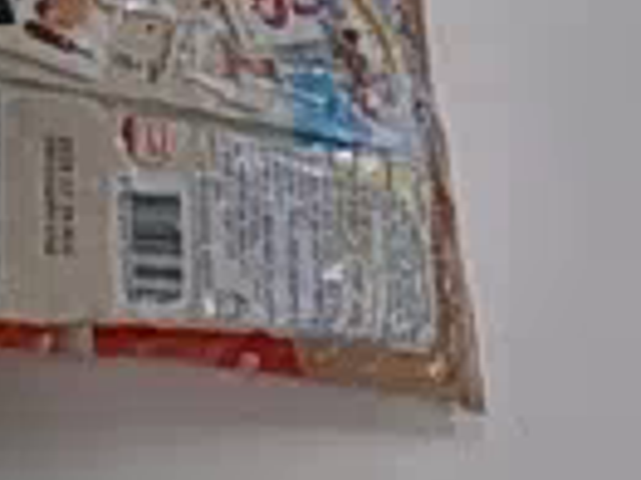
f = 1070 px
the spot at 251,31 depth estimate = 13.6 inches
distance from the bag near 154,213 to the spot at 574,266 = 8.2 inches
depth to the spot at 437,85 = 17.7 inches
the spot at 437,85 / the spot at 80,41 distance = 7.4 inches
closer to camera (the spot at 129,472 vs the spot at 574,266) = the spot at 129,472
range the spot at 90,198 to the spot at 251,31 = 3.6 inches
depth at the bag near 154,213 = 11.5 inches
